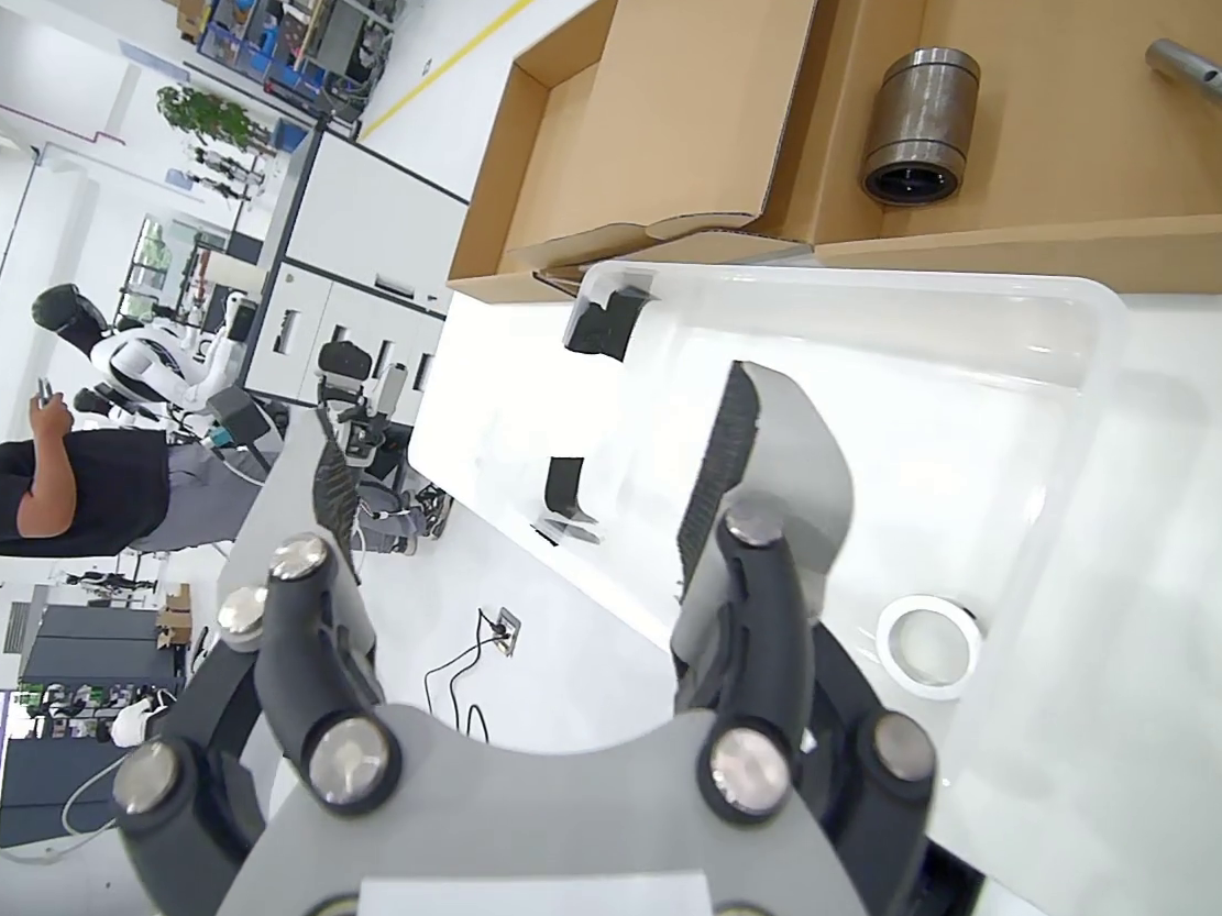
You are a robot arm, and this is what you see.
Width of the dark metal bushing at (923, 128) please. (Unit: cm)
Around 5 cm
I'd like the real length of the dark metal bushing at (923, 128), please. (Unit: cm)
Around 9 cm
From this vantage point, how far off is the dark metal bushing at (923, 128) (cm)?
Around 28 cm
